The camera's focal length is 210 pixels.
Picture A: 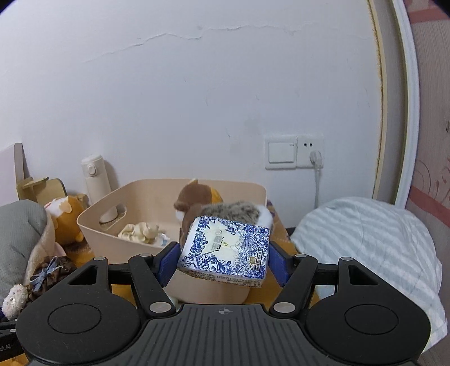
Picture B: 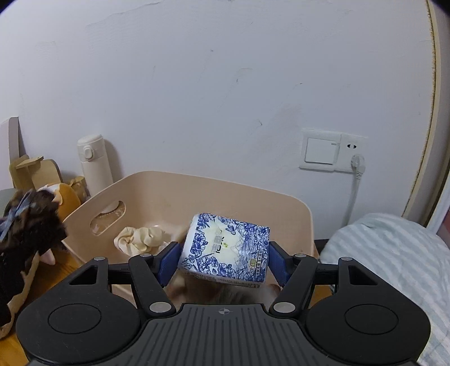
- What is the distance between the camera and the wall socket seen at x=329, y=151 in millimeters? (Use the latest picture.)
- 408 mm
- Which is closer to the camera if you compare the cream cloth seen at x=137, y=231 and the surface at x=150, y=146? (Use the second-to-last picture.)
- the cream cloth seen at x=137, y=231
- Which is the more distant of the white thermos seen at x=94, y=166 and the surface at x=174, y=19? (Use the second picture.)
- the white thermos seen at x=94, y=166
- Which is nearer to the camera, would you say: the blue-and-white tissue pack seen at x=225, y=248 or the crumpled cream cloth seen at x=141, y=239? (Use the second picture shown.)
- the blue-and-white tissue pack
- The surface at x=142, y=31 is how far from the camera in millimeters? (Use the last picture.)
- 298 mm
